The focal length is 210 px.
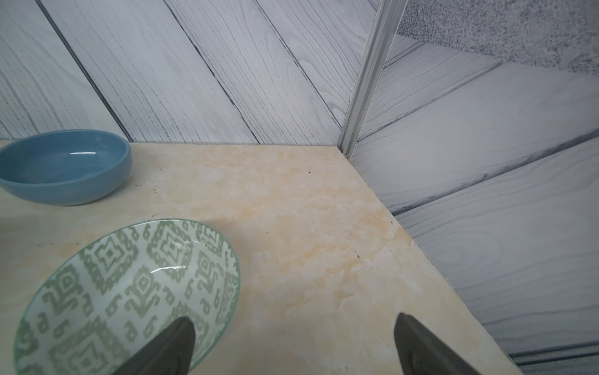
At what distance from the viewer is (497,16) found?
0.26 metres

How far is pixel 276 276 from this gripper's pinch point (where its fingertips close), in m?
0.12

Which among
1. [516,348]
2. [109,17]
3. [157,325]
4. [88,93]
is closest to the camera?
[157,325]

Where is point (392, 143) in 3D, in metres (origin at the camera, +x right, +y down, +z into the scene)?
(0.188, -0.098, 0.407)

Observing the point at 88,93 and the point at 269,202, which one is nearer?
the point at 269,202

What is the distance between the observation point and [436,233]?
329 mm

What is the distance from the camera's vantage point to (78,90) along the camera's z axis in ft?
1.07

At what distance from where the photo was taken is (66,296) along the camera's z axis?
13.4 cm

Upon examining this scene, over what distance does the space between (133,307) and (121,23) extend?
373 millimetres

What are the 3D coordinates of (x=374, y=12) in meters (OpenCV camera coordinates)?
(0.148, -0.326, 0.394)

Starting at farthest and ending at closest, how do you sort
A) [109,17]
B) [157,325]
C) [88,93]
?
[88,93]
[109,17]
[157,325]

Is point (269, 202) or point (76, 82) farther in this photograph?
point (76, 82)

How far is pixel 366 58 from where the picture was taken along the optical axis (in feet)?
1.35

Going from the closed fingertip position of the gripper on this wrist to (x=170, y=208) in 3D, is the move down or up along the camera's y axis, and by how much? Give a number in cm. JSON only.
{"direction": "up", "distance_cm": 3.9}

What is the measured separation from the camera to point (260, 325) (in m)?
0.18

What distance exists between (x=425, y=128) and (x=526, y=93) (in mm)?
117

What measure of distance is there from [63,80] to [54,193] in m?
0.23

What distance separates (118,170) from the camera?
240 millimetres

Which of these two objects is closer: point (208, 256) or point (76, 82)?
point (208, 256)

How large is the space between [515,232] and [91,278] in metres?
0.42

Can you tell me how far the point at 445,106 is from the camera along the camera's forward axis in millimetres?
320

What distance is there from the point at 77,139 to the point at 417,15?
543mm

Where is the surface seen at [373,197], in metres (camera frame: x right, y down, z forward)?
(0.129, -0.001, 0.346)

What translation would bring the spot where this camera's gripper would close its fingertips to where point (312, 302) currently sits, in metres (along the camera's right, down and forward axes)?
(0.016, 0.043, 0.107)

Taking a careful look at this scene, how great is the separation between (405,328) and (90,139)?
15.63 inches

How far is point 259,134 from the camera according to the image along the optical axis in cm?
43.3

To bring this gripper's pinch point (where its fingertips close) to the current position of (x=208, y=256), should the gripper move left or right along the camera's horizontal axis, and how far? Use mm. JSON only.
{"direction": "left", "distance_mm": 75}
